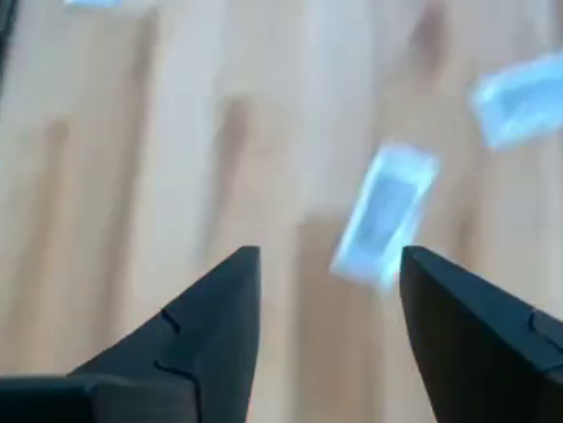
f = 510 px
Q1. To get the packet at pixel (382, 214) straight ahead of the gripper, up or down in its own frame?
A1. Down

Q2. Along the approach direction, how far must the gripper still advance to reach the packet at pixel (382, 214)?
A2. Approx. 13.4 centimeters

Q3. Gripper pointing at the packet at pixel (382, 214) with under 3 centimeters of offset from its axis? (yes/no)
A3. No

